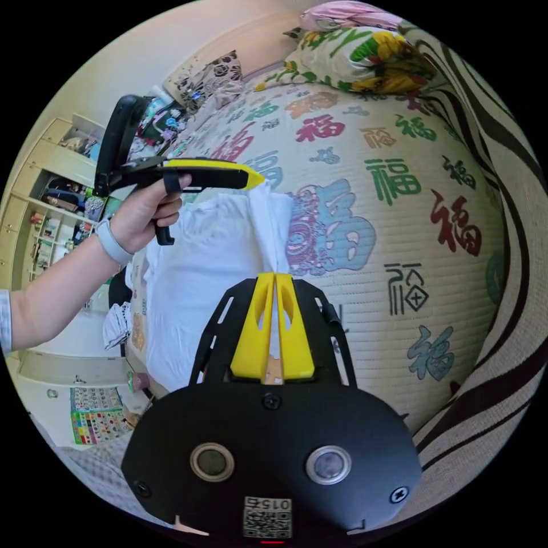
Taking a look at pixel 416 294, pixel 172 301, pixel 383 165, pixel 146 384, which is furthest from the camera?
pixel 146 384

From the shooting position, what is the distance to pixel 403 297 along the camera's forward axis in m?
0.215

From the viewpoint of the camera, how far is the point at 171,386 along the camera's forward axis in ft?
1.495

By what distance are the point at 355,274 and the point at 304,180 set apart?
242 millimetres

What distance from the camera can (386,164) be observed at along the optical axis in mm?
251

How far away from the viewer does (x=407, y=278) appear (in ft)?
0.710

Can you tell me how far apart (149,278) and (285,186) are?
67.9 cm

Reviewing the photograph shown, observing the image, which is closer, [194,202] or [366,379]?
[366,379]

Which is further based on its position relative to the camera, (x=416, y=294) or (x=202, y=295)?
(x=202, y=295)

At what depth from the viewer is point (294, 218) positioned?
32.1 cm

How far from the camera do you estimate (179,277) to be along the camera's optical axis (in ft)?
1.557

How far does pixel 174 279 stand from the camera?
488mm

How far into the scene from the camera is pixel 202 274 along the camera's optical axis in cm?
41.9

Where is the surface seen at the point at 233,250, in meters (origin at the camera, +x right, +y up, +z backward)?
(-0.102, 0.066, -0.377)

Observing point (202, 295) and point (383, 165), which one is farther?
point (202, 295)

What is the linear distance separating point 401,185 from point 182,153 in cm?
136.1

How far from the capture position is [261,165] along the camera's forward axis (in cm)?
39.8

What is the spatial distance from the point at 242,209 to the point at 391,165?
1.229 ft

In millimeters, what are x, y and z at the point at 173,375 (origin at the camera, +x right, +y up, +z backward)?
(-366, -351, -450)

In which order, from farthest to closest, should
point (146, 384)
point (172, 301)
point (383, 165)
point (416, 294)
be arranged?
point (146, 384), point (172, 301), point (383, 165), point (416, 294)

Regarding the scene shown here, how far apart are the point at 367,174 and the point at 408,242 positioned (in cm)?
16.9

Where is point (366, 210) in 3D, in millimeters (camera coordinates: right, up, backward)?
(174, 128, -262)

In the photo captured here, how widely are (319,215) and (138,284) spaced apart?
0.984 metres
